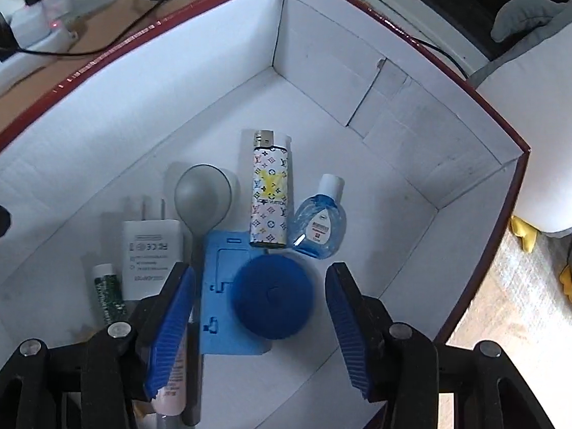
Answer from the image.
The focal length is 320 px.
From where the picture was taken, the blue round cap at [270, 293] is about 17.5 cm away.
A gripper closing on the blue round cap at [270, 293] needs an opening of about 4.9 cm.
